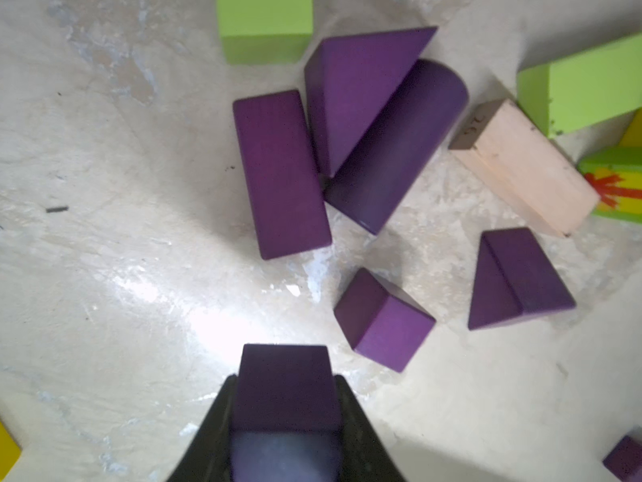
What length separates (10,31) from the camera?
0.083m

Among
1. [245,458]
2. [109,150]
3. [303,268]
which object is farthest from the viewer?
[303,268]

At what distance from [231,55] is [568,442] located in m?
0.325

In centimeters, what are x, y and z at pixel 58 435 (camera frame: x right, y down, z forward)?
(-14.1, 9.9, 13.0)

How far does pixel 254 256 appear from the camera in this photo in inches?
5.10

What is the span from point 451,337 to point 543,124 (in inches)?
4.44

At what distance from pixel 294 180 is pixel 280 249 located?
2.6 cm

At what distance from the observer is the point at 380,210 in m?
0.108

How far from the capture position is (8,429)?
0.122 metres

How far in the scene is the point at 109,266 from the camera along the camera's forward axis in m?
0.114

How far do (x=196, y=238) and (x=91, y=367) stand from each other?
84 millimetres

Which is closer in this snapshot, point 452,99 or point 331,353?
point 452,99

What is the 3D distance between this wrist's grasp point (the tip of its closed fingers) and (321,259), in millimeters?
60

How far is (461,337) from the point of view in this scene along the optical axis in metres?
0.177

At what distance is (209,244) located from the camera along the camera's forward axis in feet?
0.402

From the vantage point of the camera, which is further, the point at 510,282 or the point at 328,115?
the point at 510,282

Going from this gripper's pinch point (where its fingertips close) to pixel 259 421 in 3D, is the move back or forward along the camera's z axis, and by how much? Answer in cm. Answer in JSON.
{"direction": "back", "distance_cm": 2.5}

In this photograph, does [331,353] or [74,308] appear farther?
[331,353]

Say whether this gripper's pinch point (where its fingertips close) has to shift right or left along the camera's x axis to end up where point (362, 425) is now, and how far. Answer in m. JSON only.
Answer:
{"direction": "right", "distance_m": 0.023}

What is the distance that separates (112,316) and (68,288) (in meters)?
0.023

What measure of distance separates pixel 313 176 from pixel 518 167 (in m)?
0.097

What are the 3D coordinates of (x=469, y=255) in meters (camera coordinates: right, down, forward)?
(0.080, 0.007, 0.161)

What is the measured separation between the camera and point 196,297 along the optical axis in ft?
0.420

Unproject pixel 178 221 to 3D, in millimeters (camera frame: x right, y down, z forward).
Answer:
(-66, -8, 116)

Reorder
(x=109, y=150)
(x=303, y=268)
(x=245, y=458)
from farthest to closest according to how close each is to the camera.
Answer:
(x=303, y=268)
(x=109, y=150)
(x=245, y=458)

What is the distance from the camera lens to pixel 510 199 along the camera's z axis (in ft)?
0.488

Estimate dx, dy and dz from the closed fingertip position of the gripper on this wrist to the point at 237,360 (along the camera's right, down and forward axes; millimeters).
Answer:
(-34, 13, 48)
